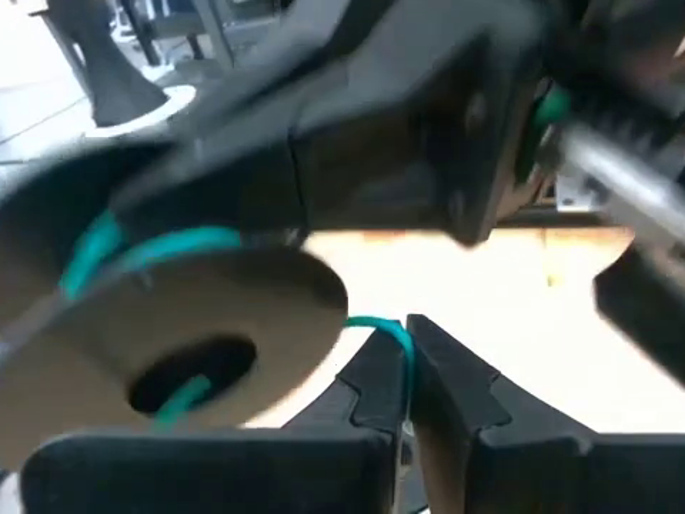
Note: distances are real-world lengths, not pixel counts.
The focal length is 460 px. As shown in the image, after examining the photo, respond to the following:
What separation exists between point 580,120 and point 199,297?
0.280 feet

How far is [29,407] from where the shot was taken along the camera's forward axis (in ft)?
0.311

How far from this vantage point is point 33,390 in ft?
0.305

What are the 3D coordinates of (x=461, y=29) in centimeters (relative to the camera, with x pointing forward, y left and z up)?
(8.3, -2.2, 4.1)

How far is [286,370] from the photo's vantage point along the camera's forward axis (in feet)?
0.390

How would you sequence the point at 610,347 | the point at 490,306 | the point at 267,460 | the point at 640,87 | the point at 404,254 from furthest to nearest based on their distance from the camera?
the point at 404,254, the point at 490,306, the point at 610,347, the point at 640,87, the point at 267,460

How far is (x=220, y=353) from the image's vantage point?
10.6cm

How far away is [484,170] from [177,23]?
3.360 meters

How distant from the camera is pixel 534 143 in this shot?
9.7 centimetres

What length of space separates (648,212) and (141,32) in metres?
3.652

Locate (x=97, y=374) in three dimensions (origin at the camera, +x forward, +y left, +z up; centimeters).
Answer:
(9.7, 5.0, -2.4)

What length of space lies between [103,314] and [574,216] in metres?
0.453

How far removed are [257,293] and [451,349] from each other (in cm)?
4.2

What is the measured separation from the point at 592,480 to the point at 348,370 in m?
0.045

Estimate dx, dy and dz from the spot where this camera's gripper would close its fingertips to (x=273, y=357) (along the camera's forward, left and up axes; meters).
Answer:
(0.005, 0.032, -0.004)

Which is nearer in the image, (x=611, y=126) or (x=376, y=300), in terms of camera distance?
(x=611, y=126)

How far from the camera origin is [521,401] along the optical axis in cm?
6.4

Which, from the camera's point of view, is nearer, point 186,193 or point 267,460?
point 267,460

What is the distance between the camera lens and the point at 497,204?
0.345ft

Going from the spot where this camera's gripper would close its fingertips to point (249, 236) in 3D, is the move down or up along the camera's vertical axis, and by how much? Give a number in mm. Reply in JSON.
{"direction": "up", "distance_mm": 25}

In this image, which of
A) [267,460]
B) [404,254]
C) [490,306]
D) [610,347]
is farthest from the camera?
[404,254]

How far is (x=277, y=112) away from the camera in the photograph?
9.2cm

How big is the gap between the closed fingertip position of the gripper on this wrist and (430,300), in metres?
0.323

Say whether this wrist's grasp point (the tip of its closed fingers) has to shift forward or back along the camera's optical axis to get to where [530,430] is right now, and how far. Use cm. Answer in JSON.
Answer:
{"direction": "back", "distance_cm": 5.3}

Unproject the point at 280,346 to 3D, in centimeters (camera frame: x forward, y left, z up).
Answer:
(11.3, 1.5, -2.2)

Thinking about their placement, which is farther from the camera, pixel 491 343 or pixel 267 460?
pixel 491 343

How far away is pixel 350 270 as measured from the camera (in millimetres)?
488
